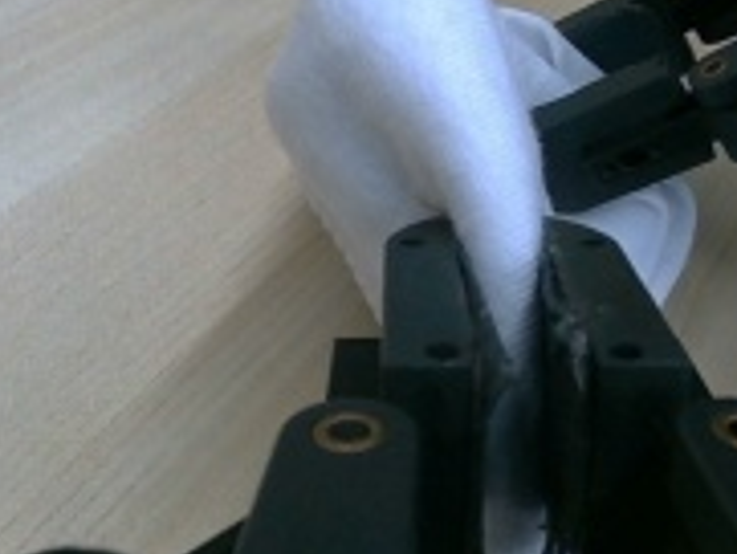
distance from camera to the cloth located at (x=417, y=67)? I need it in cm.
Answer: 8.9 cm
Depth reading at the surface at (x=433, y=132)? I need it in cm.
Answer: 8.9 cm
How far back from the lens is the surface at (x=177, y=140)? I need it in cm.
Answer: 17.5 cm
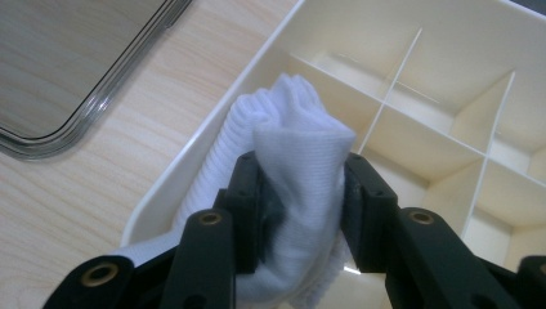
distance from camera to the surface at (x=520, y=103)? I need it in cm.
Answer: 17.9 cm
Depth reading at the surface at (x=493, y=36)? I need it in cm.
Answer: 15.7 cm
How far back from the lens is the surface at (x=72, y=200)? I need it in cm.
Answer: 17.1 cm
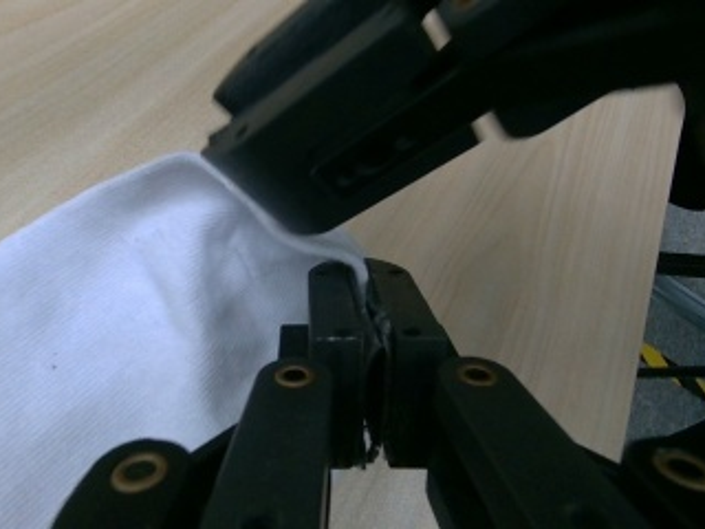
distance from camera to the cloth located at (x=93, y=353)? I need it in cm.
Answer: 11.0 cm
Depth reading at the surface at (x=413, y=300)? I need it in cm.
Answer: 8.8 cm
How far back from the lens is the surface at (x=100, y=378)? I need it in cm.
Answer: 10.2 cm
